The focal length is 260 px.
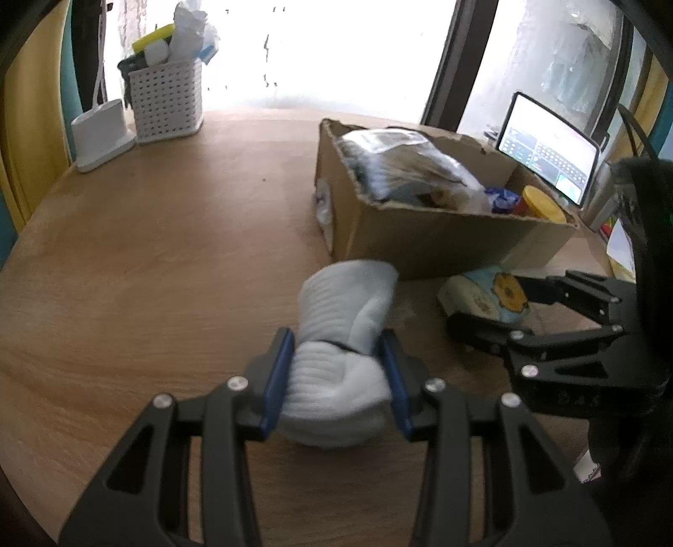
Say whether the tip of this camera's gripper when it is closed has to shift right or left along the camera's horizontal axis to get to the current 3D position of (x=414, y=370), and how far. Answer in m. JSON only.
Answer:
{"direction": "right", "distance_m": 0.029}

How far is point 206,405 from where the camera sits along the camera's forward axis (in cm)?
6.4

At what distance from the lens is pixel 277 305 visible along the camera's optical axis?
15.3 centimetres

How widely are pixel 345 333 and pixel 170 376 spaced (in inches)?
3.91

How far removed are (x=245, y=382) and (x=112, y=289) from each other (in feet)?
0.46

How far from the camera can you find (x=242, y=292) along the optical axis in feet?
0.50

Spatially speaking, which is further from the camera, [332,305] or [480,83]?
[480,83]

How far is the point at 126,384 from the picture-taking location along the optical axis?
0.329 ft

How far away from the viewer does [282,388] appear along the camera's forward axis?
0.09 metres

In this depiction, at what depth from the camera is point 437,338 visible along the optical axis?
0.15m

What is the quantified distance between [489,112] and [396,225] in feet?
2.11

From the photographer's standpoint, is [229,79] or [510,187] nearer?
[510,187]

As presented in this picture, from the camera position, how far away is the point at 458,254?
6.38 inches

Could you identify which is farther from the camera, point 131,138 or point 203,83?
point 203,83

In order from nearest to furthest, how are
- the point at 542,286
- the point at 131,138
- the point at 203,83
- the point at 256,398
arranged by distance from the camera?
the point at 256,398
the point at 542,286
the point at 131,138
the point at 203,83

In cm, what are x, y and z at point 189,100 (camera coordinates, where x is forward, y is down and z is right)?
(24.5, -22.8, -19.2)

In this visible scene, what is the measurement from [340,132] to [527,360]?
0.670 feet

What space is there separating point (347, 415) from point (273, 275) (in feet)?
0.35

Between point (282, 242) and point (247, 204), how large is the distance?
2.16 inches

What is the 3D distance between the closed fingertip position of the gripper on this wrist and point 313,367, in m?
0.04

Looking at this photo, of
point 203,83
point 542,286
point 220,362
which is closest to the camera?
point 220,362

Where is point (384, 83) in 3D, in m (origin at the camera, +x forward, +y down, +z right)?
(0.447, -0.411, 0.109)

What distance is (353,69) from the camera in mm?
409

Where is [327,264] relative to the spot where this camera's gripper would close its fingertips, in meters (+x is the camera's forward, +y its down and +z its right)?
(0.048, -0.040, -0.005)

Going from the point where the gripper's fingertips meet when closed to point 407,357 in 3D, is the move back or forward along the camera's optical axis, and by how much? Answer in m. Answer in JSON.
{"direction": "back", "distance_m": 0.037}

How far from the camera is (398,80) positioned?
1.451 feet

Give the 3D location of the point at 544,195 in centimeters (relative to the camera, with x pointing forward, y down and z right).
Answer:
(19.7, -8.1, 22.1)
